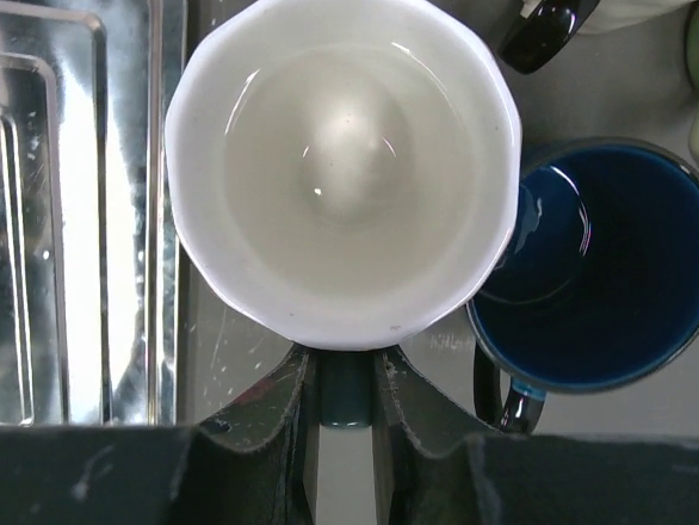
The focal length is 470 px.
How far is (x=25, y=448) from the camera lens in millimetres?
33

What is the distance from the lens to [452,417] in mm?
78

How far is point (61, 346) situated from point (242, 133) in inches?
7.79

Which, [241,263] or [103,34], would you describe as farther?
[103,34]

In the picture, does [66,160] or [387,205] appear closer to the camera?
[387,205]

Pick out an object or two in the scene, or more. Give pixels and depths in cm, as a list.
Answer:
- dark blue mug (600, 263): 21.7 cm

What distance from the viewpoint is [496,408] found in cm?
20.5

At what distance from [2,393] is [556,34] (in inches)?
12.53

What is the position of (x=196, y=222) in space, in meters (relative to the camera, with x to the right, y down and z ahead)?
(-0.037, -0.010, 0.115)

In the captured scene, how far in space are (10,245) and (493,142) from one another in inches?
9.70

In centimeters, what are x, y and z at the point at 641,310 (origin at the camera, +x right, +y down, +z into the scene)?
(11.5, 1.9, 17.9)

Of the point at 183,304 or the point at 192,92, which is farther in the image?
the point at 183,304

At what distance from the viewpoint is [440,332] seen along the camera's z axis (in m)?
0.249

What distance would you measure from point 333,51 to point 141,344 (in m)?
0.197

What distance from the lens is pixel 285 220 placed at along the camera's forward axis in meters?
0.143

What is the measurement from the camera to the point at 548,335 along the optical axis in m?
0.204

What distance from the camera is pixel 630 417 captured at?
25.9 centimetres

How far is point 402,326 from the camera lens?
0.383 feet
